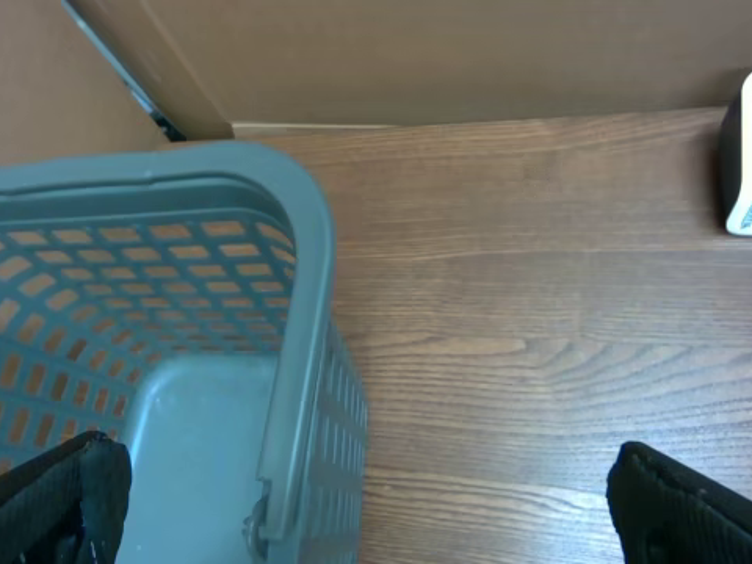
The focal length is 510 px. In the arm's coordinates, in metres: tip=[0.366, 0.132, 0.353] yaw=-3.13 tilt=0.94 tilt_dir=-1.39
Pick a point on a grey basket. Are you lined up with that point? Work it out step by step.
Grey basket: pixel (96, 296)
Where the gripper would land if it went straight down: (461, 522)
Offset right in the picture ~ -0.255 m
Offset up in the picture ~ 0.150 m
Picture right, in the arm's axes = (cos(yaw), sin(yaw)) = (cos(-3.13), sin(-3.13)) = (-1.000, -0.012)
Picture up, in the arm's axes = (-sin(yaw), cos(yaw)) = (0.012, -1.000)
Move = offset right * picture right + offset up * picture up = -0.255 * (-1.000, -0.012) + 0.150 * (0.012, -1.000) = (0.257, -0.147) m
New position = tip + move = (0.366, 0.132) + (0.257, -0.147) = (0.623, -0.015) m
Length of the move = sqrt(0.257**2 + (-0.147)**2) = 0.296 m
Lined up (within 0.02 m)? 0.296 >= 0.02, so no
